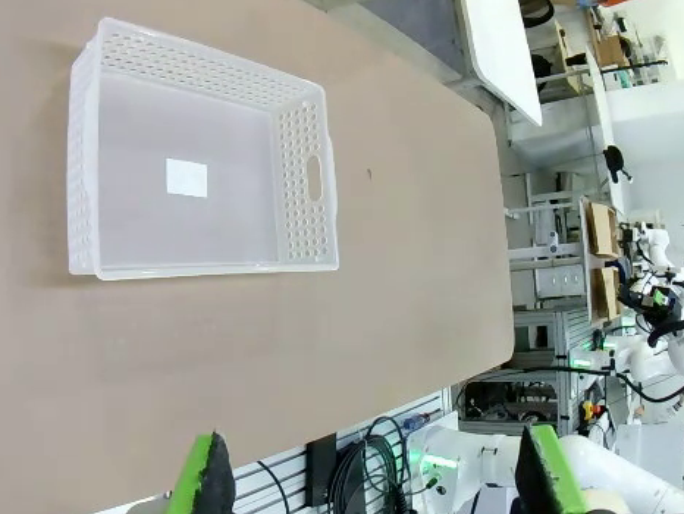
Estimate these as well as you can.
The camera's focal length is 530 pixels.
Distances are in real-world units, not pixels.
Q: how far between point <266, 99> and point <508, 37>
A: 1265 mm.
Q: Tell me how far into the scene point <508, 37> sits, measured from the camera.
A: 1558 mm.
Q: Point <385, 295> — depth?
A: 780 mm.
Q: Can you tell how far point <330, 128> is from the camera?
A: 715 mm.
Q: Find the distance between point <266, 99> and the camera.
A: 587 mm.
